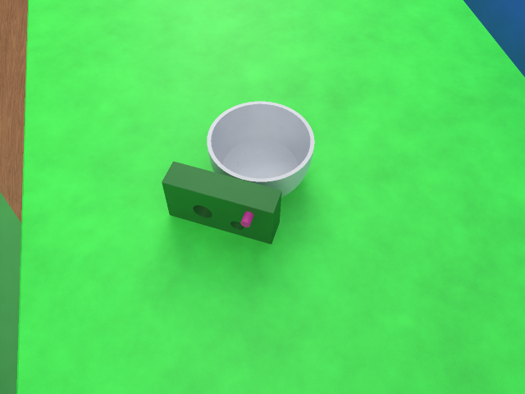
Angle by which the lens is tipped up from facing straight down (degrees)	36
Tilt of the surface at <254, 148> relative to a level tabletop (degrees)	0
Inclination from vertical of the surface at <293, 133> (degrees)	11
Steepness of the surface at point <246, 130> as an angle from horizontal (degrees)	72
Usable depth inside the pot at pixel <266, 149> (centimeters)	4.8
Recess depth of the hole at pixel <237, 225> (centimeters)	0.6
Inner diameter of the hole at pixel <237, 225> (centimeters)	1.4
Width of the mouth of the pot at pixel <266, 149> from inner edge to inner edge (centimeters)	10.4
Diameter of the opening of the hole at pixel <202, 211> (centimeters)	2.0
